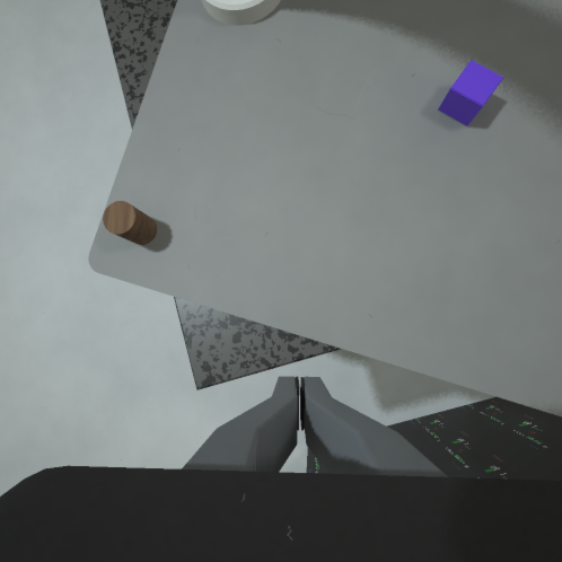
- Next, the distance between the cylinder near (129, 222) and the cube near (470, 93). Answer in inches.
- 12.0 inches
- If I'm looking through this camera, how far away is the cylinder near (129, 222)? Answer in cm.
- 28.9 centimetres
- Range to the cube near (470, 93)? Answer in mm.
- 286 millimetres
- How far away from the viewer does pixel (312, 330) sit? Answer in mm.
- 305 millimetres
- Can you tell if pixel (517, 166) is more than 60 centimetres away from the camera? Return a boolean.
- false
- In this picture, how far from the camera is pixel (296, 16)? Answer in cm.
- 34.3 centimetres
